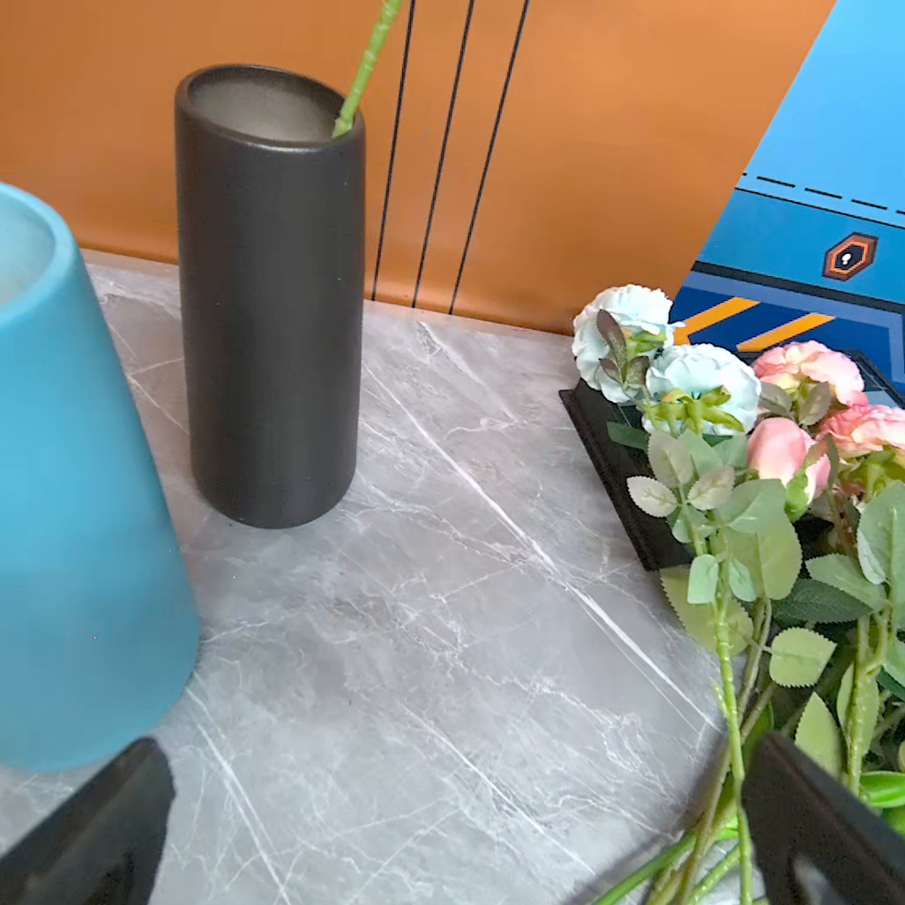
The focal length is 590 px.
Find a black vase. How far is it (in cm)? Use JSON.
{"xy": [265, 174], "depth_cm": 21.2}
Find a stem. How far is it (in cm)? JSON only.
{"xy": [347, 119], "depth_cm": 22.2}
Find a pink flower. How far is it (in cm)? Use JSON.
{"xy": [871, 428], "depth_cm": 39.2}
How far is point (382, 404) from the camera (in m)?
0.436
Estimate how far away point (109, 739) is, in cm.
24.9
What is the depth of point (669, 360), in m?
0.388
